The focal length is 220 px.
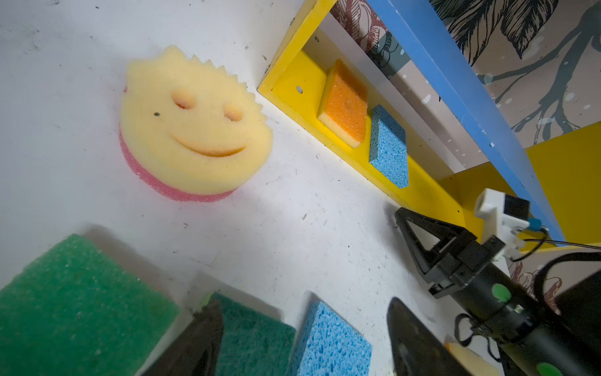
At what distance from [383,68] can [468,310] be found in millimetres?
503

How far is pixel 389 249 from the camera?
0.307 m

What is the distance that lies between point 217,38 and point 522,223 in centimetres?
39.8

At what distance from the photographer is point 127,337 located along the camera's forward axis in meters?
0.116

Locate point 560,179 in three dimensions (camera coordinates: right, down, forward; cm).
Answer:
(46.6, -1.5, 38.7)

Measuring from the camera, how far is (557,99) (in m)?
0.511

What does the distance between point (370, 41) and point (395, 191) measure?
360 mm

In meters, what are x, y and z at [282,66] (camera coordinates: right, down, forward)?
(-0.018, -0.114, 0.221)

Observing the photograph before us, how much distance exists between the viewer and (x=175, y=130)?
14.5cm

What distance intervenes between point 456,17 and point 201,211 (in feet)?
1.948

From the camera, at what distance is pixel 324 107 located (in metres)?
0.274

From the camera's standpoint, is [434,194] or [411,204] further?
[434,194]

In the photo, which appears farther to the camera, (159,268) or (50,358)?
(159,268)

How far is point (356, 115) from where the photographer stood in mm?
303

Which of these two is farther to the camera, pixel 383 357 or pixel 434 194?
pixel 434 194

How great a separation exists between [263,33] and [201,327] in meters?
0.319

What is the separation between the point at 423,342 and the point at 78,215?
0.183 metres

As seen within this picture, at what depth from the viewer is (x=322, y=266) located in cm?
22.9

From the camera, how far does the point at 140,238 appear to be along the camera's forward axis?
14.7cm

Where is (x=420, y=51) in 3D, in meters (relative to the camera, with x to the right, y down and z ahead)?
(0.102, -0.108, 0.182)

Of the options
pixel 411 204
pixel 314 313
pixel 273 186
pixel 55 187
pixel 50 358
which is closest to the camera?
pixel 50 358

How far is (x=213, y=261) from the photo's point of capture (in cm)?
16.8

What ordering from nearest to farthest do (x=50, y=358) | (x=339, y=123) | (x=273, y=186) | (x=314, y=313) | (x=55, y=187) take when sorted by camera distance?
(x=50, y=358) < (x=55, y=187) < (x=314, y=313) < (x=273, y=186) < (x=339, y=123)
